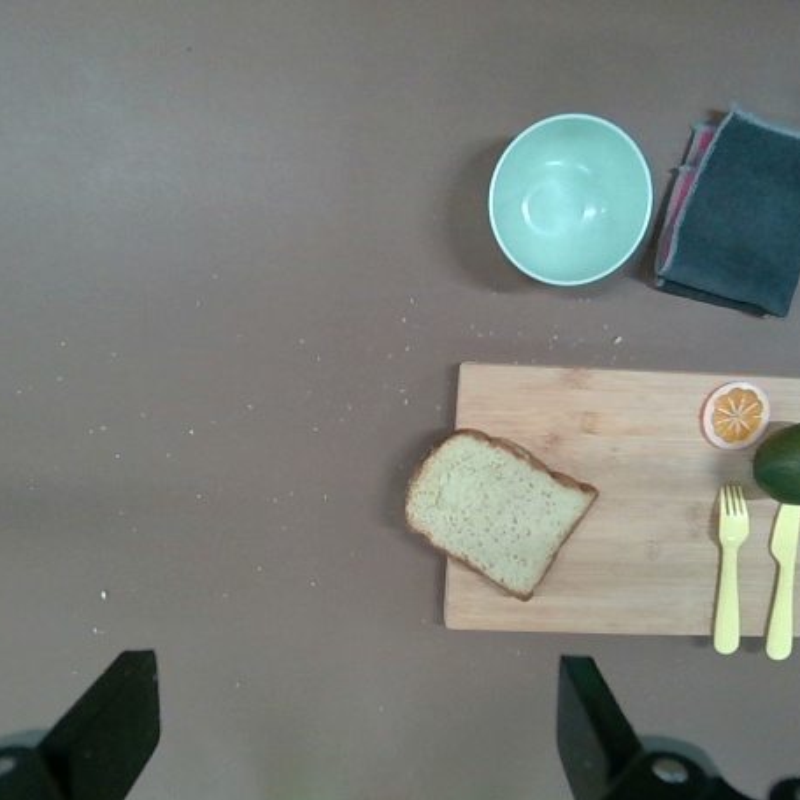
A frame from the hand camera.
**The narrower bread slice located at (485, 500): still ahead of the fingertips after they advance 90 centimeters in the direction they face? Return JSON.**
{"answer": false}

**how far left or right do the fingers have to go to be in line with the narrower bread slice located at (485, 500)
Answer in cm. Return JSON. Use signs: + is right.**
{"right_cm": 7.7}

